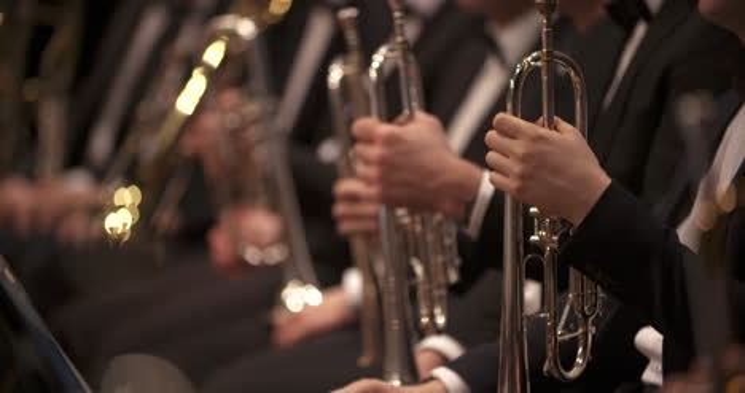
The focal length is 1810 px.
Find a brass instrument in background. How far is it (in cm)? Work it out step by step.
Position in the image: (343, 120)
Opposite edges: (343, 11), (368, 365)
Size in the image = √((368 - 343)² + (365 - 11)²) = 355 px
True size ≈ 41.5 cm
Depth = focal length × true size / size in the image = 1810 × 41.5 / 355 = 211.6 cm
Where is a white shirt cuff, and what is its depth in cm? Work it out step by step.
Position in the image: (479, 206)
Opposite edges: (471, 236), (487, 171)
Size in the image = √((487 - 471)² + (236 - 171)²) = 67 px
True size ≈ 7.0 cm
Depth = focal length × true size / size in the image = 1810 × 7.0 / 67 = 189.1 cm
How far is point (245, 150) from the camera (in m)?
2.729
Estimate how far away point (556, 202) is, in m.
1.582
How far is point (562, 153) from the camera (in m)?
1.571
